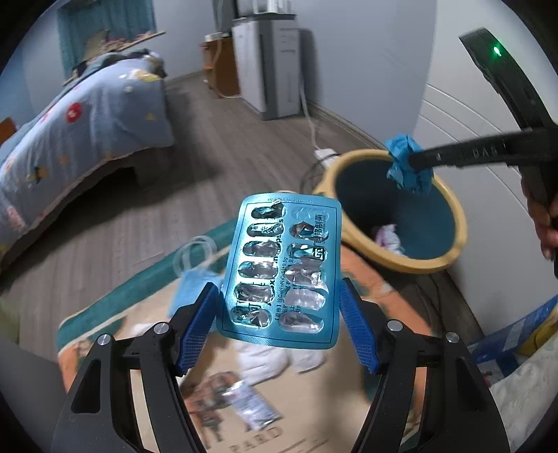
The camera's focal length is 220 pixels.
**For the spot at pixel x=353, y=325 and the spot at pixel x=390, y=137, whose distance to the camera is larger?**
the spot at pixel x=390, y=137

**what is distance of the spot at pixel x=327, y=405 to the camera
Round it. Don't use digits.**
sixteen centimetres

**Please determine how far apart the spot at pixel x=353, y=325 and the spot at pixel x=384, y=237 are. Round it. Don't use digits.**
forty centimetres

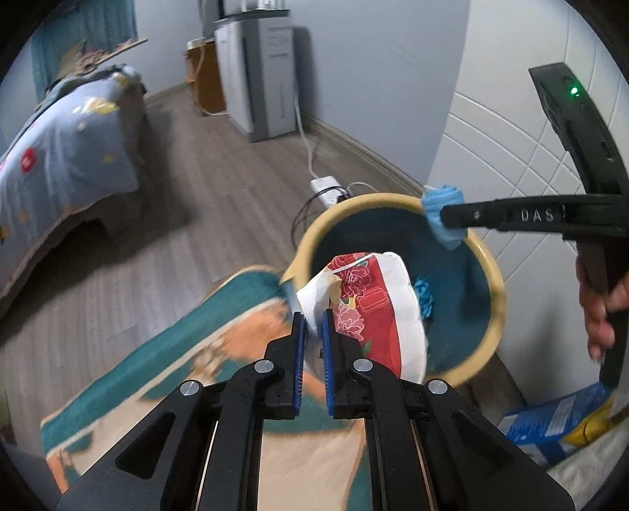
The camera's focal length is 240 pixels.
**For the spot at pixel x=412, y=169 and the spot at pixel x=468, y=258, whose distance to the camera is larger?**
the spot at pixel x=412, y=169

**what is distance of the spot at pixel x=359, y=97 to the camera
Round it. Don't use digits.**
sixty-seven centimetres

**Please determine how far apart the spot at pixel x=303, y=413 and the spot at pixel x=132, y=213 are. Round it. Don't use digits.**
eighty-one centimetres

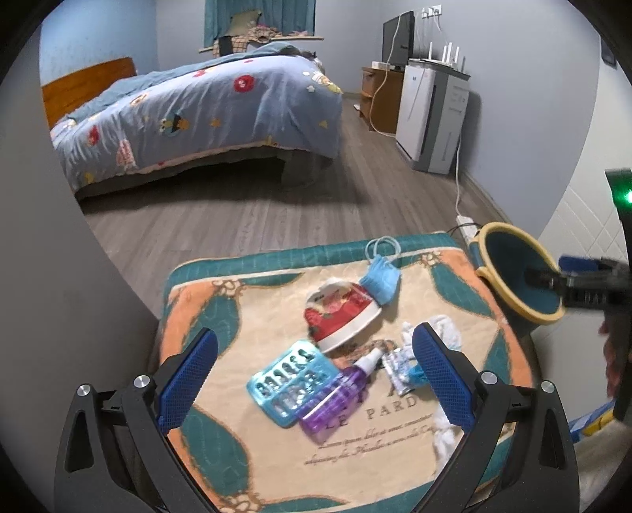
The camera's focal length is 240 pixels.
**For the spot at pixel x=265, y=76 and the spot at pixel x=327, y=189, whose distance to the camera is larger?**
the spot at pixel x=327, y=189

**what is distance of the spot at pixel x=525, y=241 to the camera
Round it. Don't use digits.**
forty-two centimetres

**Please determine how far apart the spot at pixel x=327, y=189 and the spot at pixel x=206, y=281 are. Round it. Don't use digits.**
seventy-four centimetres

